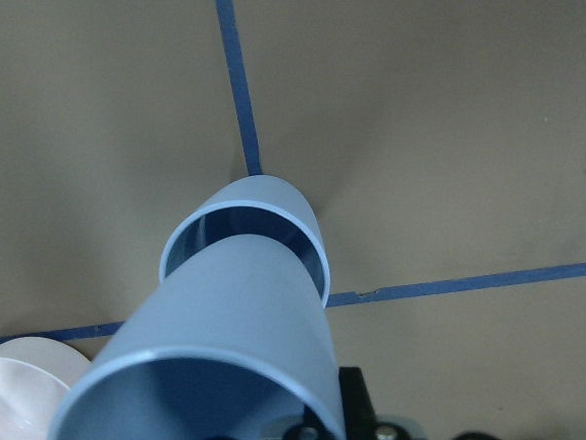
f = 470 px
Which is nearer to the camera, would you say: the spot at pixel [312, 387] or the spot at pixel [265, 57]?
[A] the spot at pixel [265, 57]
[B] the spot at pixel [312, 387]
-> B
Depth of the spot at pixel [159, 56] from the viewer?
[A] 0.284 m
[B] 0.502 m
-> A
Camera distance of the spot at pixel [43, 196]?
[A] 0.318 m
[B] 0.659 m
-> A
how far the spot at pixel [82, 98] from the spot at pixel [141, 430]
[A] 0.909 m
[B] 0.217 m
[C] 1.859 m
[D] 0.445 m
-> B
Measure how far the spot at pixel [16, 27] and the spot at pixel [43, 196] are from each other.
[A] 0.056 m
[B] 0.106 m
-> B
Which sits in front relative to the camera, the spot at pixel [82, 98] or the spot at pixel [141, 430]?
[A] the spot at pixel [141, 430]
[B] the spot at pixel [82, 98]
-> A
